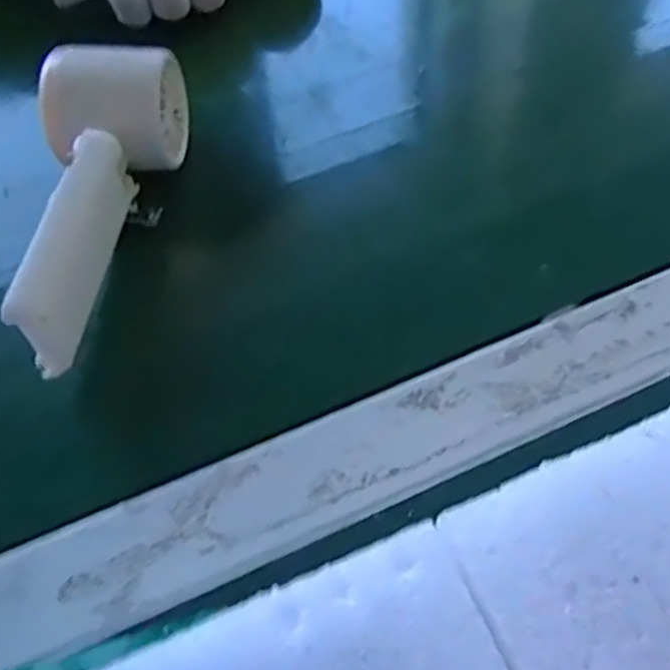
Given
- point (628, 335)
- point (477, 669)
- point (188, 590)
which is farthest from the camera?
point (628, 335)

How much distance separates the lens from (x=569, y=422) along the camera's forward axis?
0.865ft

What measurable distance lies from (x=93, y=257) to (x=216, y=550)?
0.13 metres

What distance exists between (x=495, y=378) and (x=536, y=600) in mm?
97

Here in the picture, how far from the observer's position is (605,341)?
0.28m

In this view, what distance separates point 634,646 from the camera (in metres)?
0.19

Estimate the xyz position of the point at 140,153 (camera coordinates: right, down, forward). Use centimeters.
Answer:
(-9.0, -8.4, 32.6)

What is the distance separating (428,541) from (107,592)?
0.11m

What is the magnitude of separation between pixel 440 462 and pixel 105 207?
0.570ft

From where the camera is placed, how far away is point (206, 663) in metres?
0.20

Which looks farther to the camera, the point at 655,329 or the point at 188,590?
the point at 655,329

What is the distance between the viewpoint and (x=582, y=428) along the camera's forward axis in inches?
10.37

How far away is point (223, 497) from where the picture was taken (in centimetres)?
25.5

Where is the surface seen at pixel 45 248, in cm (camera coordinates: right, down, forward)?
(-10.8, -3.2, 26.5)

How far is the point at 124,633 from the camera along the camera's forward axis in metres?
0.23

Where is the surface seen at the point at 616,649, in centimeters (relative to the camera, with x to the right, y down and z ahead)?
(7.6, 8.5, 19.0)

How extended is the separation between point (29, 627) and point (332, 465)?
0.11 meters

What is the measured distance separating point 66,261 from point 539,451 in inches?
7.59

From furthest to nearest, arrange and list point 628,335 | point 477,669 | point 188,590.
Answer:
point 628,335, point 188,590, point 477,669

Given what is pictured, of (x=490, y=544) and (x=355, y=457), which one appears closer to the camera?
(x=490, y=544)

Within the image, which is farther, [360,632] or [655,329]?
[655,329]

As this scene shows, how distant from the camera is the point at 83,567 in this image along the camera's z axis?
0.804 ft

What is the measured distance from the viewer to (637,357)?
27.6 centimetres
